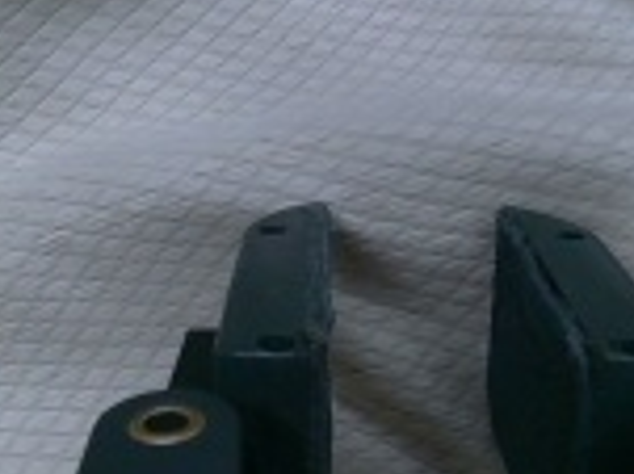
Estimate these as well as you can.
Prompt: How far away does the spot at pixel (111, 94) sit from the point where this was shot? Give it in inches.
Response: about 5.0 in

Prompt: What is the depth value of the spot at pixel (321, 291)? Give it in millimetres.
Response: about 84 mm

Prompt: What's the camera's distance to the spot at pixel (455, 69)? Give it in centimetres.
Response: about 12.4 cm

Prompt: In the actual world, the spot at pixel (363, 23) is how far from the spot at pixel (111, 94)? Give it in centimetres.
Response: about 3.7 cm

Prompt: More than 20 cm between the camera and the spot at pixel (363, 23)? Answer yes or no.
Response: no

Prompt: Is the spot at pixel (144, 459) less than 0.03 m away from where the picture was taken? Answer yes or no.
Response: no

